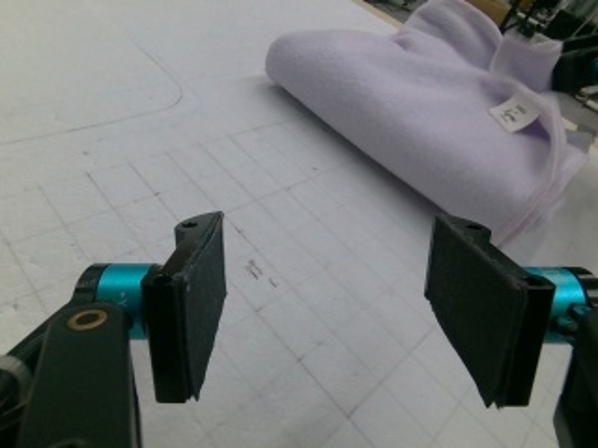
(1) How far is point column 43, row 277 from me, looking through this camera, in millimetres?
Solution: 135 mm
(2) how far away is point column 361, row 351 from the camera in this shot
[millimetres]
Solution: 152 mm
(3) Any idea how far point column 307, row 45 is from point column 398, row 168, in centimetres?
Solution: 9.4 cm
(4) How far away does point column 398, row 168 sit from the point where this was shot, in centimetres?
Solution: 22.3 cm
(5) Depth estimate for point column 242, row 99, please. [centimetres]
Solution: 25.3 cm
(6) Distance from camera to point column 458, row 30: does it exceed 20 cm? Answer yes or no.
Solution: yes
